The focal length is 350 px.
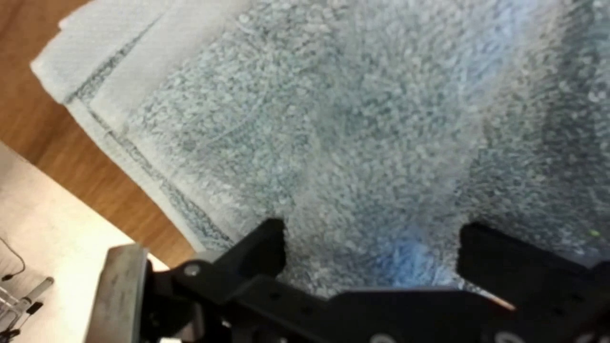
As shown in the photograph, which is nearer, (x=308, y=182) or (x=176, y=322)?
(x=176, y=322)

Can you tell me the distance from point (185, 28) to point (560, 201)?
14.2cm

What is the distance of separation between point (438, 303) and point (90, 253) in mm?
1106

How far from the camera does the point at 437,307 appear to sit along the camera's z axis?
8.5 centimetres

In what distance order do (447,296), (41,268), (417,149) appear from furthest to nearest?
(41,268) → (417,149) → (447,296)

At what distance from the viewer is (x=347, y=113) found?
0.122 metres

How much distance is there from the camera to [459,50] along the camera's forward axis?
110mm

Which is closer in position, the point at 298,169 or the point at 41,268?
the point at 298,169

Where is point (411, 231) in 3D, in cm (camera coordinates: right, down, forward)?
(4.0, 2.2, 13.2)

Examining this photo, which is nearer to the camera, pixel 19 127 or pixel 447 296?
pixel 447 296

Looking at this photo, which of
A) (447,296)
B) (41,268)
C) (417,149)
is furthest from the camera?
(41,268)

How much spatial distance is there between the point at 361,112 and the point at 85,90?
0.100 metres

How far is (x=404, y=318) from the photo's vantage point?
0.266 ft

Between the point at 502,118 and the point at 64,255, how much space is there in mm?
1168

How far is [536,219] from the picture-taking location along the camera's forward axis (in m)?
0.124

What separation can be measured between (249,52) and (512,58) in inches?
3.38

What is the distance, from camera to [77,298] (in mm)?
1042

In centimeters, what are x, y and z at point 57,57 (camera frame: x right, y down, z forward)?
(-8.8, -4.1, 12.5)

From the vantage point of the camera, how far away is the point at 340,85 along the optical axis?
12.0 cm

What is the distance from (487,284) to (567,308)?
0.138 feet

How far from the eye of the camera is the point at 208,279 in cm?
9.3

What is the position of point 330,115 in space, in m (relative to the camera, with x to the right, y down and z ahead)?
(0.009, -0.020, 0.124)

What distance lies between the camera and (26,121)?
0.450ft
